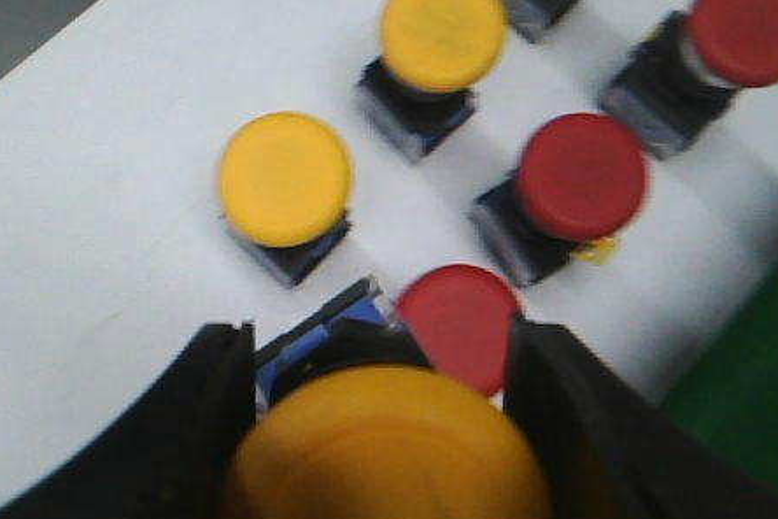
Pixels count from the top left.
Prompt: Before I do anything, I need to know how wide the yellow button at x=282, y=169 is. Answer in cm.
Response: Maybe 3.6 cm.

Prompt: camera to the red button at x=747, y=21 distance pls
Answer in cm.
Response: About 26.0 cm.

